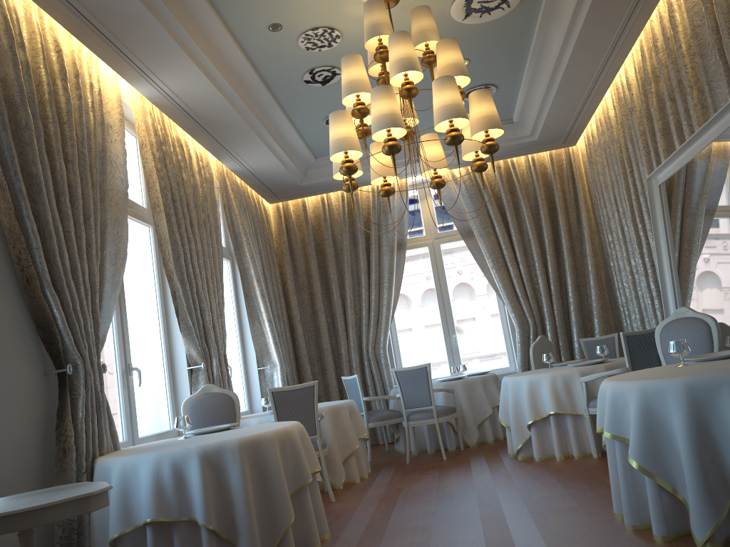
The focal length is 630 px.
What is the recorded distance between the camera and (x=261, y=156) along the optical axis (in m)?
8.20

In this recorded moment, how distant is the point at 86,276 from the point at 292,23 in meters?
2.92

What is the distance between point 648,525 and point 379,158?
3.52 meters

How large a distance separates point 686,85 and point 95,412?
18.6ft

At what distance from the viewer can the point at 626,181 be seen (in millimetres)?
8125

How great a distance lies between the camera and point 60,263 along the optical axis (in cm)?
426

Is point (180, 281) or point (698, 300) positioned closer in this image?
point (698, 300)

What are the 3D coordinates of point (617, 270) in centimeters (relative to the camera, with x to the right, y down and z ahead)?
(361, -5, 903)

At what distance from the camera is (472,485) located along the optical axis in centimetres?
554

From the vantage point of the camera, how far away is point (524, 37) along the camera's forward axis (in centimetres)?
670

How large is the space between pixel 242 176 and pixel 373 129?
4.66m

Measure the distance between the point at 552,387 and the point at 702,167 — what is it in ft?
7.89

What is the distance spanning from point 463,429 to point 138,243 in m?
4.48

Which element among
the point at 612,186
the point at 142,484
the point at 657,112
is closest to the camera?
the point at 142,484

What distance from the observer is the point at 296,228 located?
34.4ft

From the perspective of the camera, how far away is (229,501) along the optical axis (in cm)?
390

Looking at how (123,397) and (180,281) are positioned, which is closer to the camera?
(123,397)

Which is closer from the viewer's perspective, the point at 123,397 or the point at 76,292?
the point at 76,292

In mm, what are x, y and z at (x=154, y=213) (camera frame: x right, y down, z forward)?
(-2094, -599, 6285)

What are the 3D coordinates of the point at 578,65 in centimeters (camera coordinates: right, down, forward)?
(235, -230, 697)

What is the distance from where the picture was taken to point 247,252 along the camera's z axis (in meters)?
8.61

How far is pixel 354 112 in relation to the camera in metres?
4.94

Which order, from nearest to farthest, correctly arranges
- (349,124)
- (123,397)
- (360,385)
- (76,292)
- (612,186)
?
(76,292) → (349,124) → (123,397) → (360,385) → (612,186)
